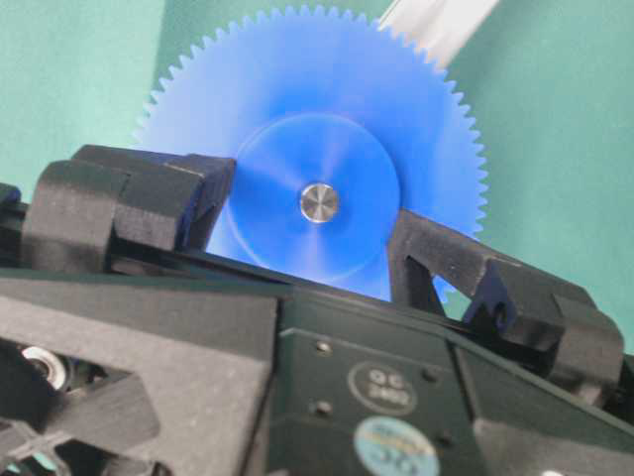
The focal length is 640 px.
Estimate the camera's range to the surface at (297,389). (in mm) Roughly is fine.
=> 84mm
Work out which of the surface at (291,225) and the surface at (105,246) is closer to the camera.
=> The surface at (105,246)
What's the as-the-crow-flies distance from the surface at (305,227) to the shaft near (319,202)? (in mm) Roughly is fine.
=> 8mm
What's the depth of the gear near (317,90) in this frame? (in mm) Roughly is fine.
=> 177mm
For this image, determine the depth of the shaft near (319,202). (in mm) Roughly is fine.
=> 178mm
